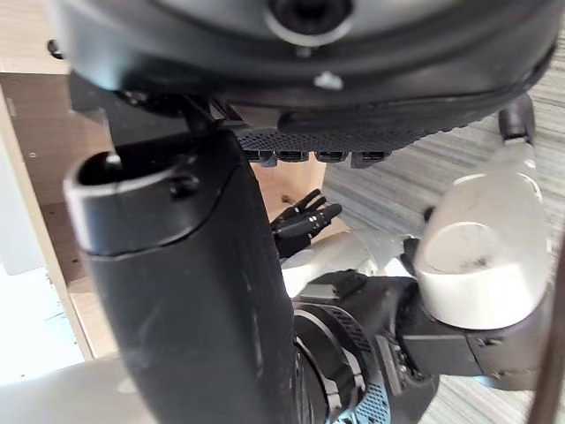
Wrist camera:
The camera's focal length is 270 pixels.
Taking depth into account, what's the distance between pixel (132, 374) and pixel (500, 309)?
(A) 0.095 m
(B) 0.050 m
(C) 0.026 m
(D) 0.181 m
D

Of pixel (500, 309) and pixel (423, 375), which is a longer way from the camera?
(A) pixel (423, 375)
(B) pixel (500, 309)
A

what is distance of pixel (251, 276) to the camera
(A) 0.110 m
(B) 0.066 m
B

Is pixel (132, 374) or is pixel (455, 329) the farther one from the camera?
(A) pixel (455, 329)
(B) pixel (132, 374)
A

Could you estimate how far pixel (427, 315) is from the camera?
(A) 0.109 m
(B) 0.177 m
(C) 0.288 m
B

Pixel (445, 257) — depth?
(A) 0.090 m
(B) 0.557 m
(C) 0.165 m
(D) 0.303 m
C

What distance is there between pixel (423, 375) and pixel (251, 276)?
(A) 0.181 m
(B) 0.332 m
A

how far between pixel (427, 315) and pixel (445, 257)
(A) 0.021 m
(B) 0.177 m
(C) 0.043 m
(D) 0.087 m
C

